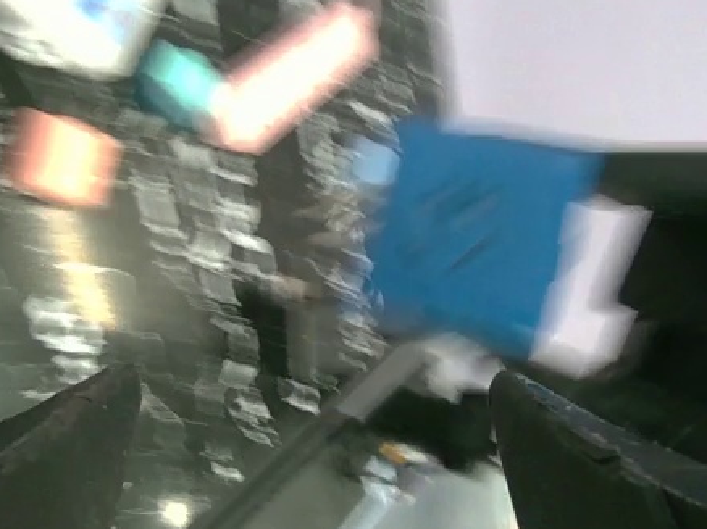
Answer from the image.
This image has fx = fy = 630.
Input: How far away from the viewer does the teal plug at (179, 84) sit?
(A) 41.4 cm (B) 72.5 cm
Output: A
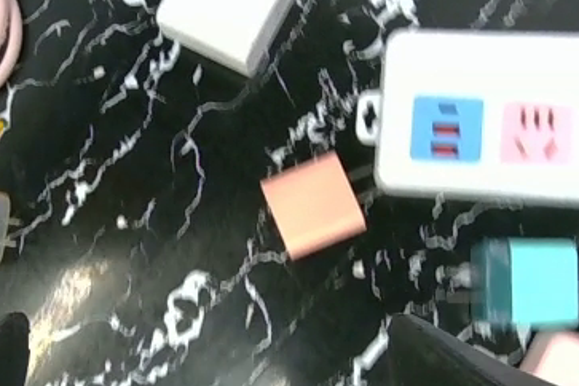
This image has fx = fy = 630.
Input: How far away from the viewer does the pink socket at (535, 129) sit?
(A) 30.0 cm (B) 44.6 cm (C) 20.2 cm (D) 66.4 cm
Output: A
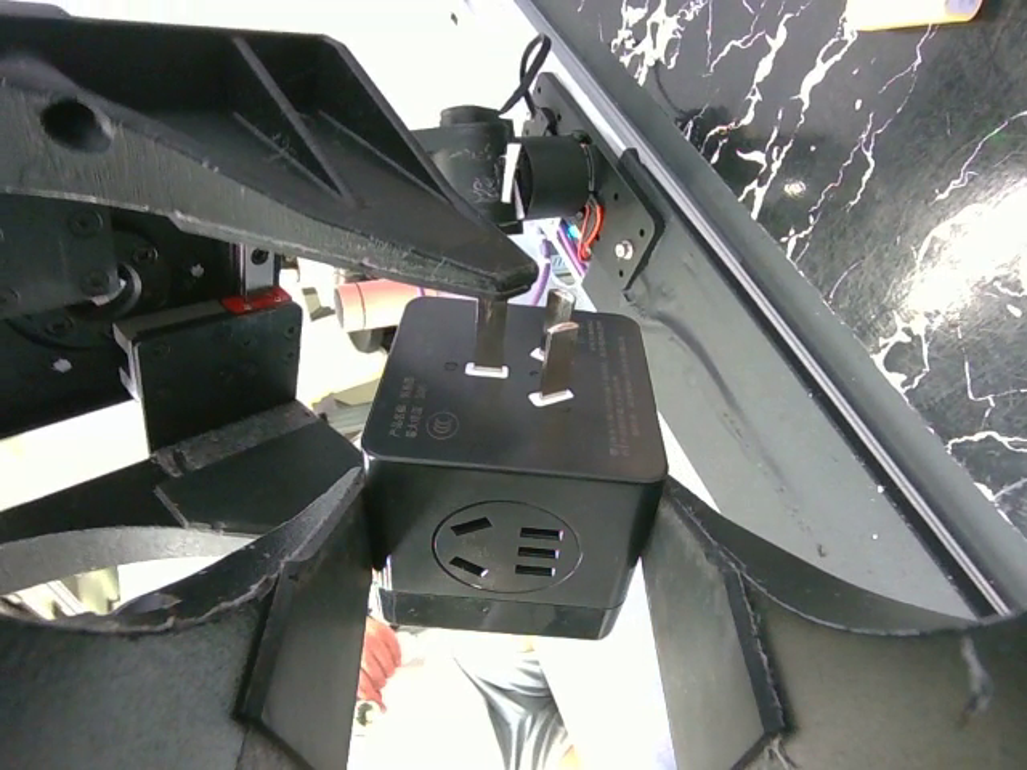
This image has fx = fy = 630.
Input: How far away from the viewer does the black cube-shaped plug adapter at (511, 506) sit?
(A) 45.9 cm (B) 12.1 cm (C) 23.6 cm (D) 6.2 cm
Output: B
